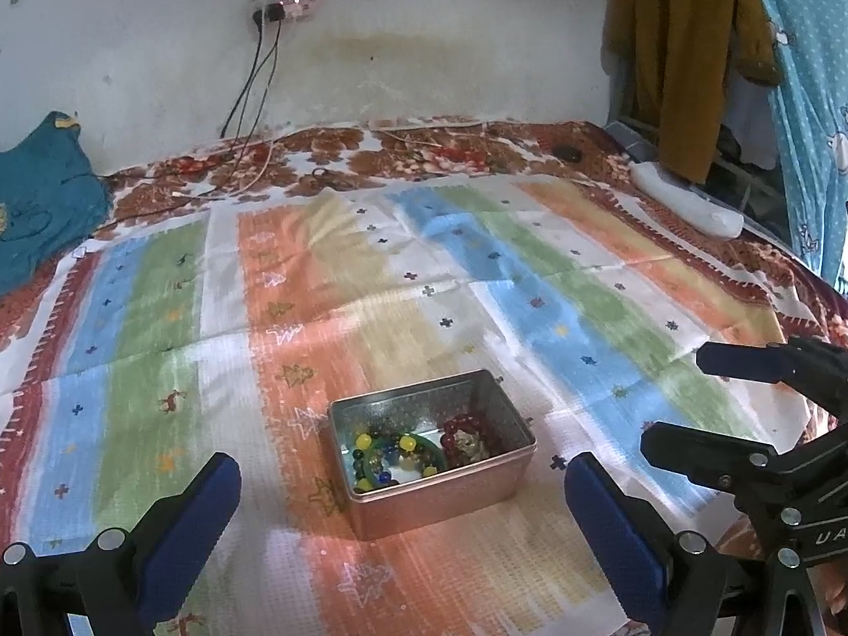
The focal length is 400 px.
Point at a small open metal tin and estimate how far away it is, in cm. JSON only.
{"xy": [500, 462], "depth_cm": 26.9}
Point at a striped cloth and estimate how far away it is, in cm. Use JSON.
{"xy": [330, 281], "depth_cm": 54.7}
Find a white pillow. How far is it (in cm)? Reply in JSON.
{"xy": [683, 196], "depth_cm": 86.4}
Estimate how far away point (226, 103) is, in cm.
87.4
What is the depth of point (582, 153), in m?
1.06
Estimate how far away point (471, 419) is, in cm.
36.2
